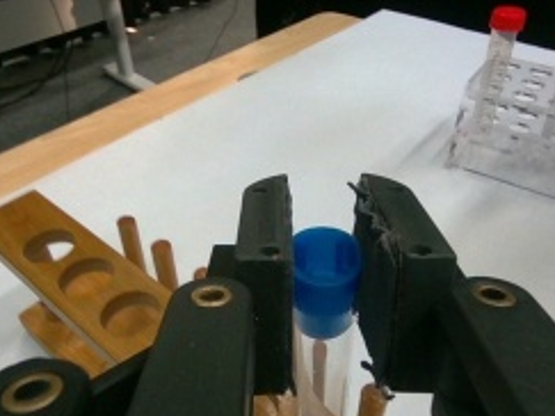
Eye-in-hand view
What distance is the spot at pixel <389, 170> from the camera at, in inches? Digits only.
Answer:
16.1
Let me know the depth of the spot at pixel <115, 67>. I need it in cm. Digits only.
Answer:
194.6
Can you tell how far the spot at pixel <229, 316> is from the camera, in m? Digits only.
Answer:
0.066
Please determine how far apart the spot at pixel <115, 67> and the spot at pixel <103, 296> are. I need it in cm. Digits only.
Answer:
193.0
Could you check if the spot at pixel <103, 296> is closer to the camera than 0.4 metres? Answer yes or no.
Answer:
Yes.
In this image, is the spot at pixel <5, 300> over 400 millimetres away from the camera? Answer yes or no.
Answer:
No.
